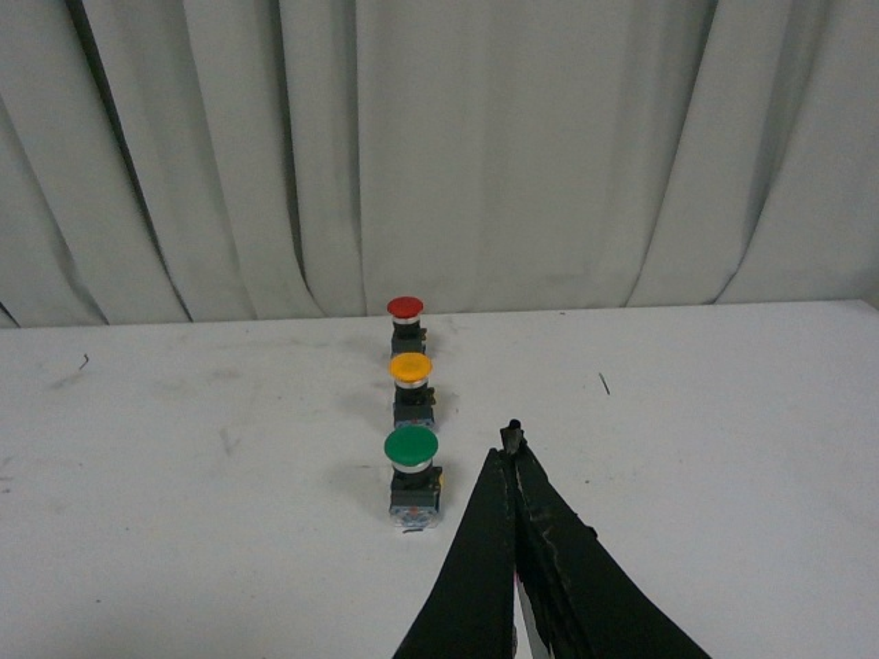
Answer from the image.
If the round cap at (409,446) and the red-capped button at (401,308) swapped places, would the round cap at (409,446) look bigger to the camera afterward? No
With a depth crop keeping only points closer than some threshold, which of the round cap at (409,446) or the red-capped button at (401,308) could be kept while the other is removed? The round cap
